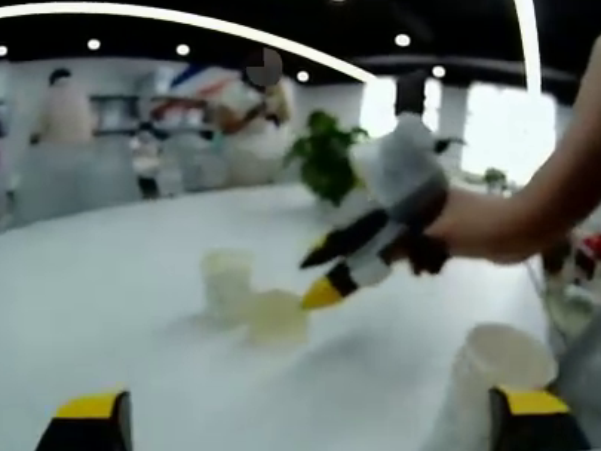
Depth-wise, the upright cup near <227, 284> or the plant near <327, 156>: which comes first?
The upright cup

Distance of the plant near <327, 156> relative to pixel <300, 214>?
About 225 mm

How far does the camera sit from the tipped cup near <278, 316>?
About 322 mm

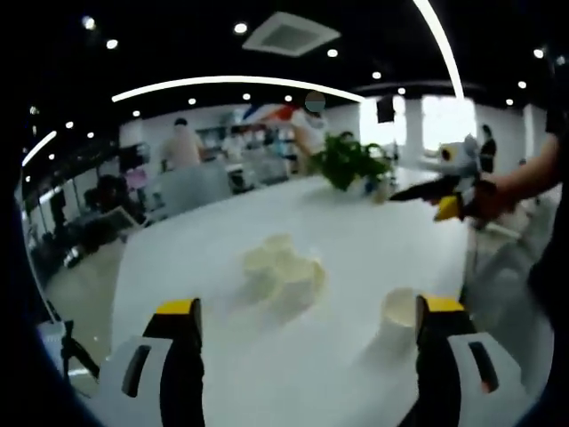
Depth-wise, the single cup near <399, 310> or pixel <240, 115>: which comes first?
The single cup near <399, 310>

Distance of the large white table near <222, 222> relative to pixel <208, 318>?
About 517 mm

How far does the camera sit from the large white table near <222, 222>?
About 764 mm

